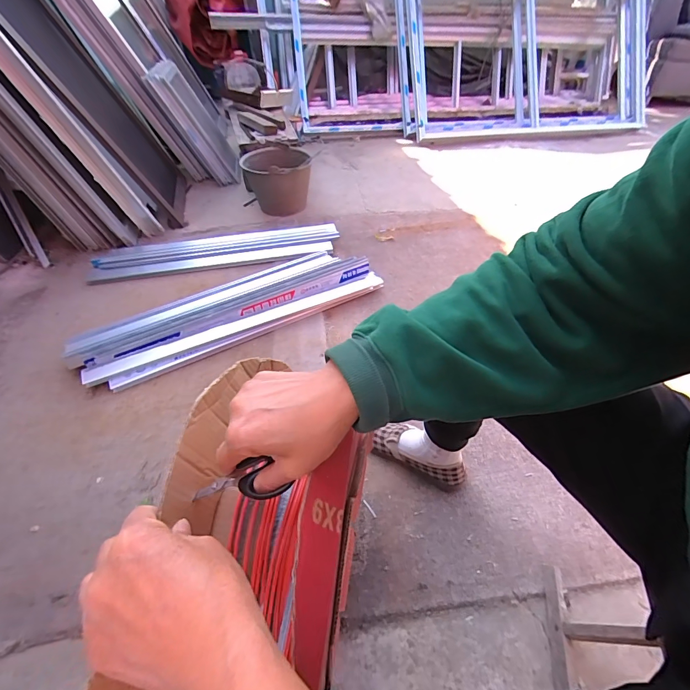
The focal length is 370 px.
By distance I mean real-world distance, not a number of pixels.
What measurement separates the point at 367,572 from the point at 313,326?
0.663 m

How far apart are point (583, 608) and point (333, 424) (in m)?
0.651

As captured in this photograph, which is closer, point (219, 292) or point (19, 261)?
point (219, 292)

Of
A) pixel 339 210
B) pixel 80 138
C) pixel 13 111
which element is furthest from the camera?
pixel 339 210

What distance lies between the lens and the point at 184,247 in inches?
55.72

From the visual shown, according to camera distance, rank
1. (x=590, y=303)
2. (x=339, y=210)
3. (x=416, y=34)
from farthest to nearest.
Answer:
(x=416, y=34)
(x=339, y=210)
(x=590, y=303)

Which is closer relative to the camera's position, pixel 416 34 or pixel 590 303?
pixel 590 303

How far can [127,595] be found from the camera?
0.684 feet

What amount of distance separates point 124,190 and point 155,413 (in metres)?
1.023

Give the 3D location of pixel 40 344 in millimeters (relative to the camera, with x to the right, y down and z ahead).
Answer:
(-888, -2, 1086)

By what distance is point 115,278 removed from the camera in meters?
1.309

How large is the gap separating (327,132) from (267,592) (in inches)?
106.45

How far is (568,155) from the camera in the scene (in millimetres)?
2161

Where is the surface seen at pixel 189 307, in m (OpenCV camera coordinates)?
(-0.460, -0.112, 1.103)

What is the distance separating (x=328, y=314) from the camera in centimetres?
115.6

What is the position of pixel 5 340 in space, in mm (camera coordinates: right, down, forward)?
(-1006, -14, 1102)

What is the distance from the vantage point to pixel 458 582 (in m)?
0.648

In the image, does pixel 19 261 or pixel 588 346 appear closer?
pixel 588 346

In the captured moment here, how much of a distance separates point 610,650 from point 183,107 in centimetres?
241.2

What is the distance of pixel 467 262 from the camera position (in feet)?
4.458

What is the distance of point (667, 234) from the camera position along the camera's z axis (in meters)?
0.237

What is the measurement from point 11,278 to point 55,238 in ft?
0.824

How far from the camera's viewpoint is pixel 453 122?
2383 millimetres
